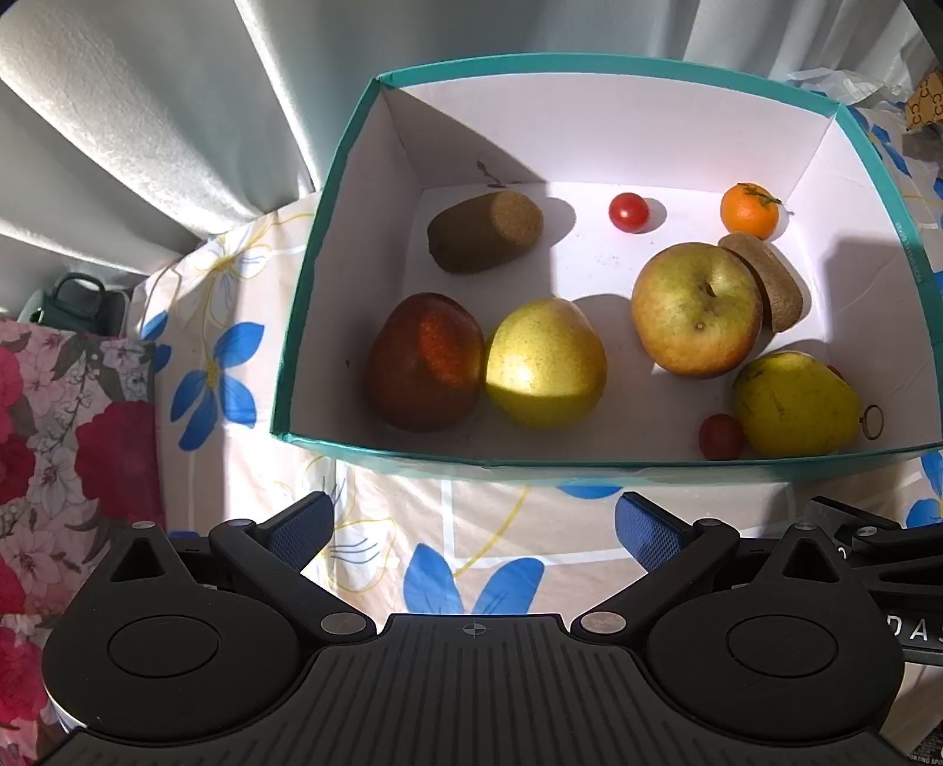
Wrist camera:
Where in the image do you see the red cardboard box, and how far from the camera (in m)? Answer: There isn't a red cardboard box in this view.
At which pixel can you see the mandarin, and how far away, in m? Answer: [749, 211], 0.219 m
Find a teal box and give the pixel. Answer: [307, 277]
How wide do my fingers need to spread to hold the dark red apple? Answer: The width across the dark red apple works out to 0.054 m.
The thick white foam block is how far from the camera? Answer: I'd need a view that shows the thick white foam block, and this one doesn't.
